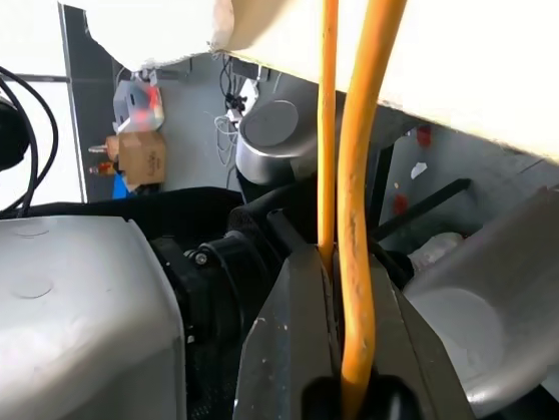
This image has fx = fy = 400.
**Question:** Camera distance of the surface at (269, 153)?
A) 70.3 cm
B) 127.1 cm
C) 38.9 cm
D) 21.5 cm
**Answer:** C)

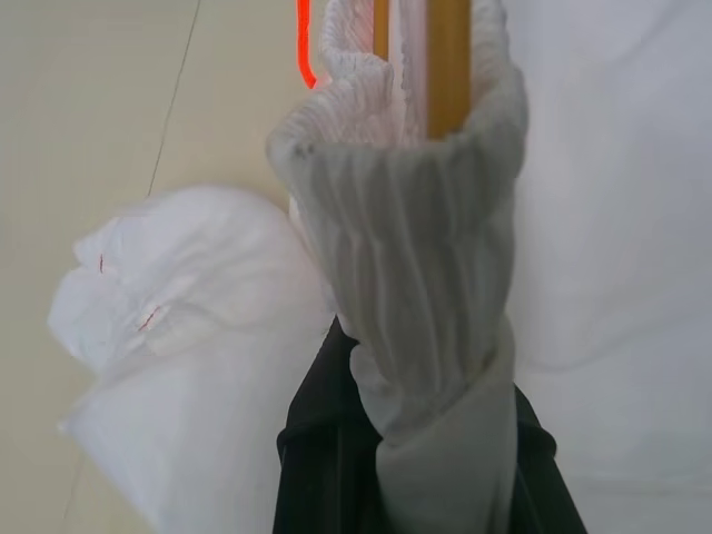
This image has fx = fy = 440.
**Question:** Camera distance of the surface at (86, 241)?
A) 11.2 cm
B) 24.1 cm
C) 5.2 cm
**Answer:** B)

